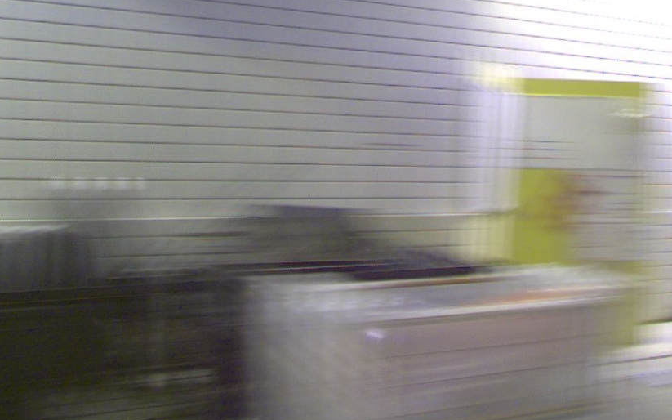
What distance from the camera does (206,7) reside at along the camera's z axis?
239 inches

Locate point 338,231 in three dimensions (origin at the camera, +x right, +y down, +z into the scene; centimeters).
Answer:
(4, 14, 580)

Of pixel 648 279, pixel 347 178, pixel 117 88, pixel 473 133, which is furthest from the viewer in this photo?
pixel 648 279

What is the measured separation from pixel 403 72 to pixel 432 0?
647 mm

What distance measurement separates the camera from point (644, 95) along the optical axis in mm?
6400

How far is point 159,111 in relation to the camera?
236 inches

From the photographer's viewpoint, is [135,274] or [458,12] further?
[458,12]

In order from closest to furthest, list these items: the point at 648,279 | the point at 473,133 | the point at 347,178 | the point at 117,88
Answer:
the point at 473,133 → the point at 117,88 → the point at 347,178 → the point at 648,279

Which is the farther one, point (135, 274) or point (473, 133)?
point (473, 133)

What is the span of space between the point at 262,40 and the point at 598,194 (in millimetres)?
2961

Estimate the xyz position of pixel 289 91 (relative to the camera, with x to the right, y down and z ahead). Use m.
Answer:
(-0.33, -0.86, 6.25)

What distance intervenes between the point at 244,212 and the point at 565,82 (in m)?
2.79

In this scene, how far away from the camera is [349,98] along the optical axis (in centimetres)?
644

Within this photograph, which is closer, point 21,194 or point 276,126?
point 21,194

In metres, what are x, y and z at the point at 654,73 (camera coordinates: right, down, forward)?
(3.07, -1.27, 7.35)

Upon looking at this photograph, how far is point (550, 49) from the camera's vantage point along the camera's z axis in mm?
6947

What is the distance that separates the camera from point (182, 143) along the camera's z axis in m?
6.07

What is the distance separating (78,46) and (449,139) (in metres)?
2.85

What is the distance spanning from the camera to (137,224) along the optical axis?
19.4 ft

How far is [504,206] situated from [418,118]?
1005mm

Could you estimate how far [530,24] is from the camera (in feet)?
22.6

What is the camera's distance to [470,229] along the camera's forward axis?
5.67 m

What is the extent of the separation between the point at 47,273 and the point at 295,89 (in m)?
3.14
